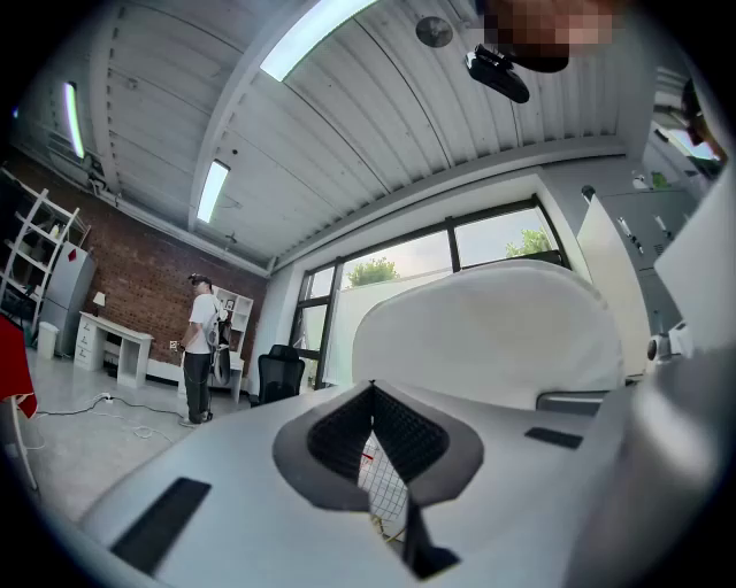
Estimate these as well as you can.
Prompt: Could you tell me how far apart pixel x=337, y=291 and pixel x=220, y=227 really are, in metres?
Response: 2.49 metres

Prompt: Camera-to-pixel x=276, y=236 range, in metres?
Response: 2.70 metres

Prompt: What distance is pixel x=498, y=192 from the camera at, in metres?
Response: 1.27 metres

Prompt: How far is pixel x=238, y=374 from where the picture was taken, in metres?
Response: 2.47 metres

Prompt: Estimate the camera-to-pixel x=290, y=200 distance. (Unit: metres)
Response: 1.98 metres

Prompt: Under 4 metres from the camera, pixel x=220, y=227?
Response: Yes

